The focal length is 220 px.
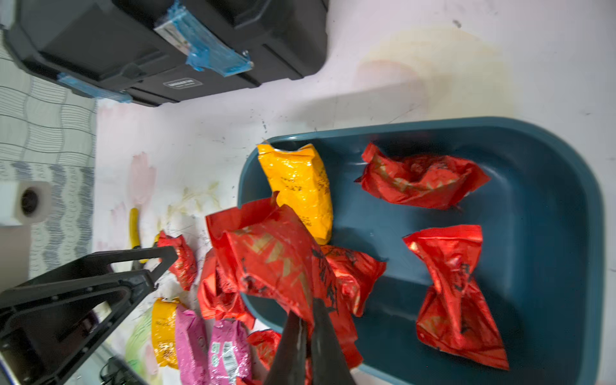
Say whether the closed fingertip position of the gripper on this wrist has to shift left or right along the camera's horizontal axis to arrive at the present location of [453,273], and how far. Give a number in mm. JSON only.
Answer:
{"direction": "right", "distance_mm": 109}

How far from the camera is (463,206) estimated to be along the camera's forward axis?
181 mm

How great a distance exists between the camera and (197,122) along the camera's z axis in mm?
366

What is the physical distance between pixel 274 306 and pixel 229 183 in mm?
180

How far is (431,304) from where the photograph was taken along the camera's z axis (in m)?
0.169

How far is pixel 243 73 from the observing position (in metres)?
0.258

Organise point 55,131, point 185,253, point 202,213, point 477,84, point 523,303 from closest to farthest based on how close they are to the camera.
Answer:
point 523,303
point 477,84
point 185,253
point 202,213
point 55,131

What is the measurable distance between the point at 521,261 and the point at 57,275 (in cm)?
36.5

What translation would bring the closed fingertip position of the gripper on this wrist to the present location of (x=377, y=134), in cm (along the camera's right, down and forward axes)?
(5.2, -8.7, 6.2)

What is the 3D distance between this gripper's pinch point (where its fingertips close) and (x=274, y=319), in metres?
0.125

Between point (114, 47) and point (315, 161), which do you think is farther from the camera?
point (114, 47)

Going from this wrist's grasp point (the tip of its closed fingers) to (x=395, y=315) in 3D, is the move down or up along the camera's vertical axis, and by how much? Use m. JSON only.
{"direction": "down", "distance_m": 0.058}

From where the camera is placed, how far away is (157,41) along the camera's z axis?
0.187 m

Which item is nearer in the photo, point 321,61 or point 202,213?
point 321,61

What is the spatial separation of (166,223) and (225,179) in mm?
173

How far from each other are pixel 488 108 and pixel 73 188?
87.1cm

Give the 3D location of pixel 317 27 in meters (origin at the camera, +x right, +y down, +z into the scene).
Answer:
(0.013, -0.151, 0.217)

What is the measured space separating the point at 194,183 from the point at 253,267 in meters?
0.336

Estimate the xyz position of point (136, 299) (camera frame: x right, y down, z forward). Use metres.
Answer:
(-0.119, 0.073, 0.152)

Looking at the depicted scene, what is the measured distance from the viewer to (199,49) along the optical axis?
18.7cm

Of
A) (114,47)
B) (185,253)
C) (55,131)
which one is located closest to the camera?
(114,47)

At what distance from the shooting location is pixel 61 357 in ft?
0.438

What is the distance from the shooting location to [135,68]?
9.86 inches

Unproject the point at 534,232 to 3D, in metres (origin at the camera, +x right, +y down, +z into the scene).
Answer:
(0.165, 0.030, 0.155)

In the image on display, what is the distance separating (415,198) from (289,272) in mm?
114

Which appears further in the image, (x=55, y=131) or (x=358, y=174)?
(x=55, y=131)

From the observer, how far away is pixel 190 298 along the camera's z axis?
36.5 centimetres
